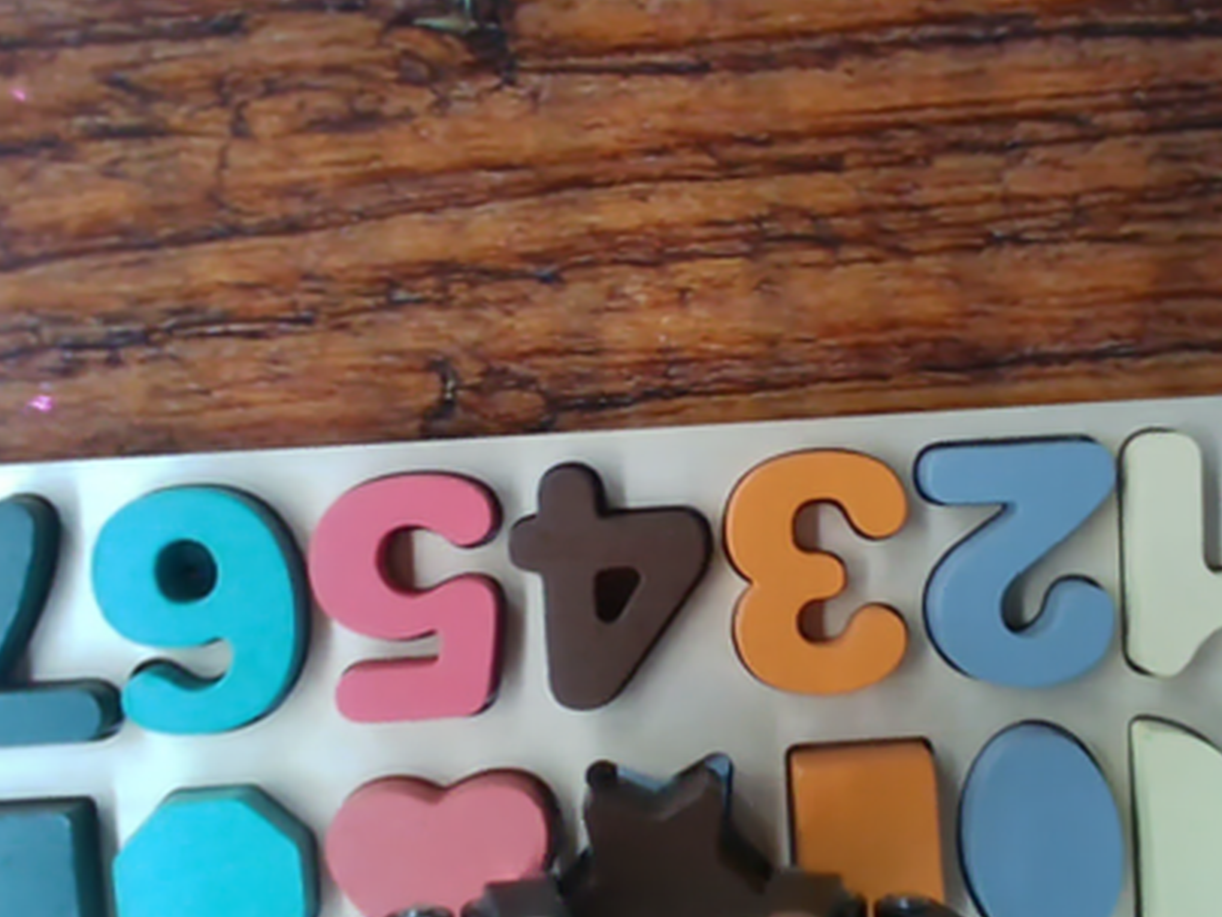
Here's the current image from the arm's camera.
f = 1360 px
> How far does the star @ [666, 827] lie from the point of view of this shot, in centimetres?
Its depth is about 21.9cm.
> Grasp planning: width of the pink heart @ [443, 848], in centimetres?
I'd put it at 2.3cm.
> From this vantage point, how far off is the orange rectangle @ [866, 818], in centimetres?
Depth: 24.8cm.
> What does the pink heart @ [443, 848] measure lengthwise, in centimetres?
Around 4.2cm long.
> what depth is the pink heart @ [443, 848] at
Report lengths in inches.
Its depth is about 9.8in.
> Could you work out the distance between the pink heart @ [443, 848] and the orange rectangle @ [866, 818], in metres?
Around 0.077m, point to point.
